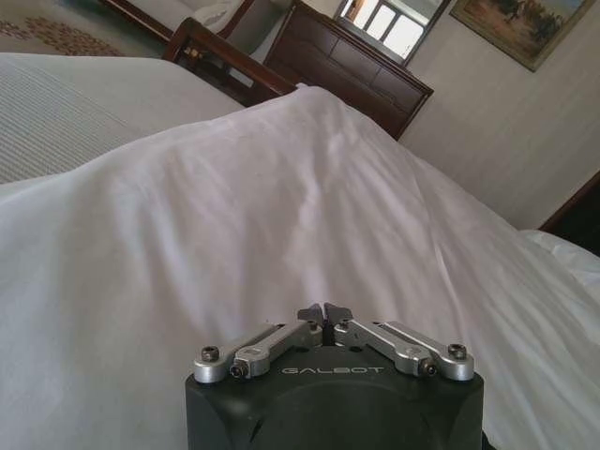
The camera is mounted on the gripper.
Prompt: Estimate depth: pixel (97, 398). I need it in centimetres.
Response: 15.0

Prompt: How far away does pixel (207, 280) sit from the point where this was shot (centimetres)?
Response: 24.2

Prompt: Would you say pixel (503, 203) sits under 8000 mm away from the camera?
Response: yes

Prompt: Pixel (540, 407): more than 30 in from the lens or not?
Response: no

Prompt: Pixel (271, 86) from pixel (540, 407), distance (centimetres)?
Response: 122.0

